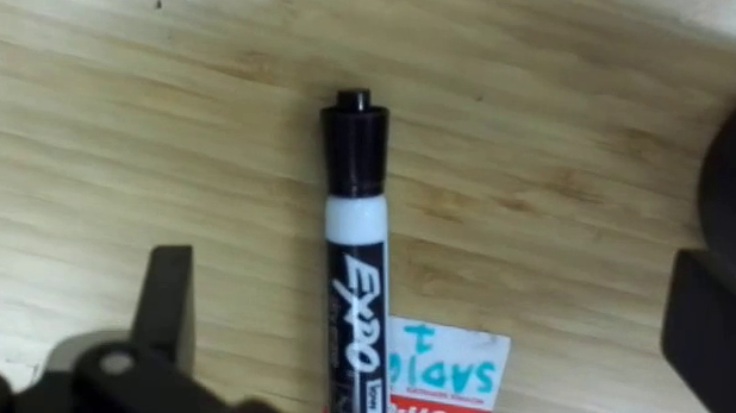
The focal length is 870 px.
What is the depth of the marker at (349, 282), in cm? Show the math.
Real span ≈ 1.6 cm
Endpoints: (327, 283), (387, 282)
Span in pixels = √((387 − 327)² + (283 − 282)²) = 60 px
Distance = focal length × real span ÷ span in pixels = 870 × 1.6 ÷ 60 = 23.2 cm
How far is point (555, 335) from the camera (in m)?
0.266
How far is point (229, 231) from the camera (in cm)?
25.2
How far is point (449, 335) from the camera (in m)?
0.263
